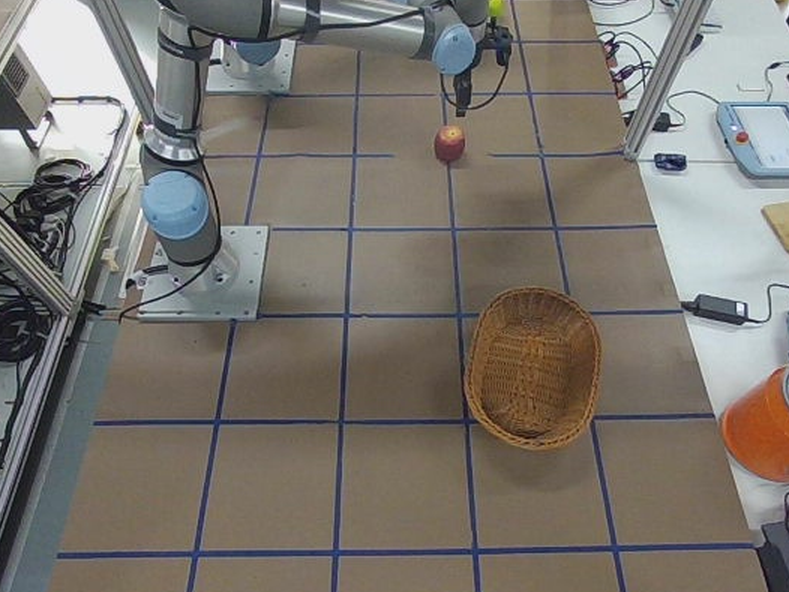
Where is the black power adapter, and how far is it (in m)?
(708, 307), 1.253 m
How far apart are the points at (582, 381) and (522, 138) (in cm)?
73.2
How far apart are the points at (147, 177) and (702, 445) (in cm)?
116.5
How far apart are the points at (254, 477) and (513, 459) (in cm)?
47.8
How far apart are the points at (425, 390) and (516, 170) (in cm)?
65.3
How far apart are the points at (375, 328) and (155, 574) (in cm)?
59.9
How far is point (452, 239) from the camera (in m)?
1.285
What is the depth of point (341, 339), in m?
1.149
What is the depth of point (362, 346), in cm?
114.4
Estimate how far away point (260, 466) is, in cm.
102.5
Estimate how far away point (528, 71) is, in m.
1.585
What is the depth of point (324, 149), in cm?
143.7
